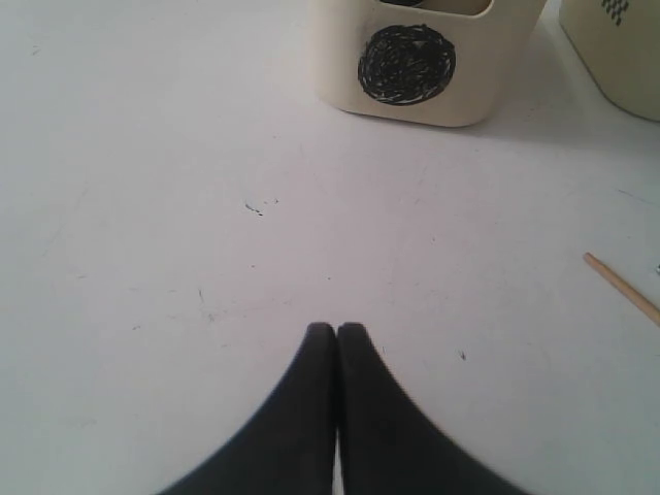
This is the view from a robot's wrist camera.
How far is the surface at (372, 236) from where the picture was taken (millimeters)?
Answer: about 259 mm
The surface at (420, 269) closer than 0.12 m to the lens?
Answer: no
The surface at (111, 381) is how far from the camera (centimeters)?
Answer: about 20.4 cm
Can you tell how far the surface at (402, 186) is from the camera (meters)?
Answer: about 0.283 m
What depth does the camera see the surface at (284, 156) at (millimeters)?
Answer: about 294 mm
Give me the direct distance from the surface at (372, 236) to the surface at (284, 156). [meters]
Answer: about 0.076 m
